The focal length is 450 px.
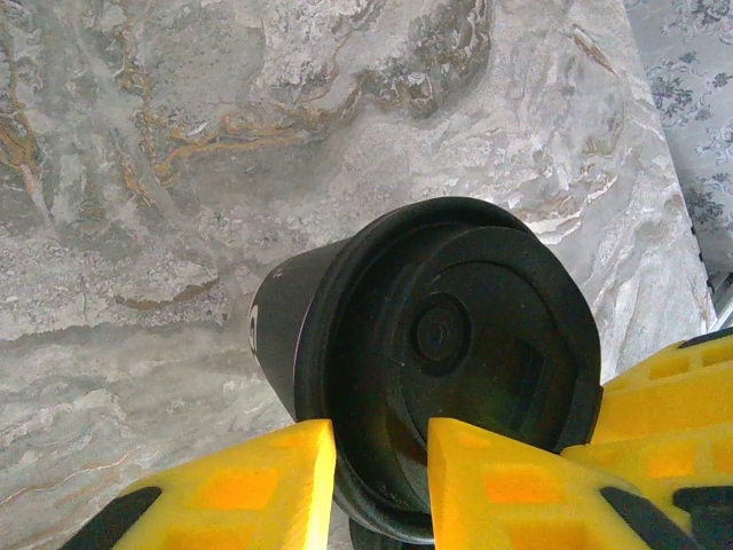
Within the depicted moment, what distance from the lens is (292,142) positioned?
0.688ft

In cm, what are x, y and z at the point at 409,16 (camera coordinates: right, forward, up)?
(2.0, 24.0, 13.9)

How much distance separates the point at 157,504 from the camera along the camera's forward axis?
0.059 metres

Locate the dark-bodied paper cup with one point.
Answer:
[275,345]

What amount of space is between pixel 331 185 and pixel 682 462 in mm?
174

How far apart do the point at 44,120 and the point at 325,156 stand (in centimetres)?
11.2

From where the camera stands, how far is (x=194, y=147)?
0.189 metres

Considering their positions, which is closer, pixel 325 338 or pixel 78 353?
pixel 325 338

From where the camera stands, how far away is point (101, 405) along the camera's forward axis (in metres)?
0.174

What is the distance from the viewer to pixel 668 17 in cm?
38.7

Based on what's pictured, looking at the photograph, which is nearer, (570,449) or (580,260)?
(570,449)

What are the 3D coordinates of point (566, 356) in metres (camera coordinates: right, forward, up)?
(0.052, 0.120, -0.022)

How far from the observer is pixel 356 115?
226 mm

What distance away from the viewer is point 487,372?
111 millimetres

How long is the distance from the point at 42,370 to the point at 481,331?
0.524 feet

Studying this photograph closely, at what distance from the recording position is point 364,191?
229mm

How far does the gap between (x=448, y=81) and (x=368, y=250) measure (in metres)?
0.189

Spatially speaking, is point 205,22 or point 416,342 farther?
point 205,22
